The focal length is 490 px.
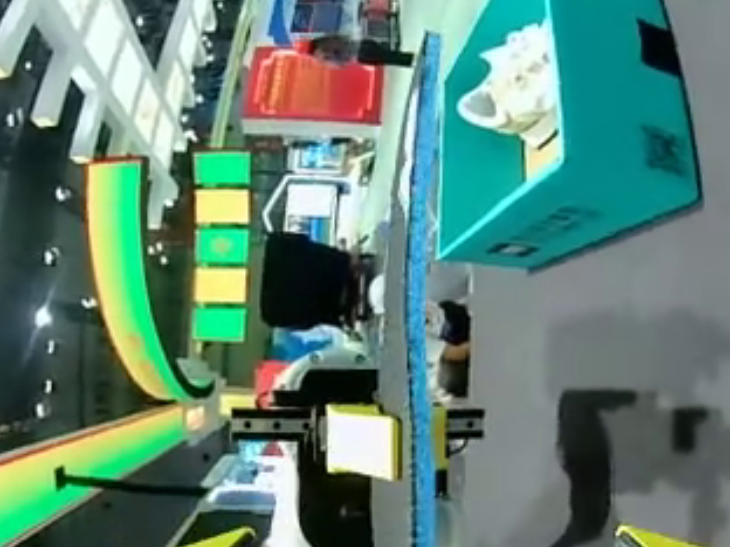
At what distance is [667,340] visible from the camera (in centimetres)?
38.0

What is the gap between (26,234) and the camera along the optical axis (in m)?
5.708

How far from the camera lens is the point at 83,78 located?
6.151m

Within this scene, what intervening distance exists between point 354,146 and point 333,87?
3.460 ft

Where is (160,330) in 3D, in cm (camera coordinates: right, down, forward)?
(-336.6, 81.4, 760.5)

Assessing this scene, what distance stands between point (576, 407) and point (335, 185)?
7.643 metres

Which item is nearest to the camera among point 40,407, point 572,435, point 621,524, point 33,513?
point 621,524

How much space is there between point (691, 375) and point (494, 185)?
44.2 centimetres

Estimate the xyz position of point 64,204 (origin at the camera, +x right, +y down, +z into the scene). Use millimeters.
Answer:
(-4493, -1206, 6404)

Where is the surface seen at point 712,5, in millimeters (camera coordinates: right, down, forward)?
(293, -263, 320)

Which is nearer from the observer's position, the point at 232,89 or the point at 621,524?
the point at 621,524

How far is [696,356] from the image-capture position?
33.9 cm

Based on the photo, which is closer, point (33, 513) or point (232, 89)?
point (33, 513)

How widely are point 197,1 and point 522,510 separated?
9816 millimetres

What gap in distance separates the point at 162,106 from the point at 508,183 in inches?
343.65

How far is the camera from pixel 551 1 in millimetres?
364

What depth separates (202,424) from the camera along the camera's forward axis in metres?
8.139

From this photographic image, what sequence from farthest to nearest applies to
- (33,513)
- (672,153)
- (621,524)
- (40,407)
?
(40,407) > (33,513) > (621,524) > (672,153)

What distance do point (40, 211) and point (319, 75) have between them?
4.632m

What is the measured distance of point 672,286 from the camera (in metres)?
0.382

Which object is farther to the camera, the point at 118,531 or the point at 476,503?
the point at 118,531

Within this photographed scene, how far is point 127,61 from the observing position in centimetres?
699.2

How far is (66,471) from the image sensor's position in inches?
239.88
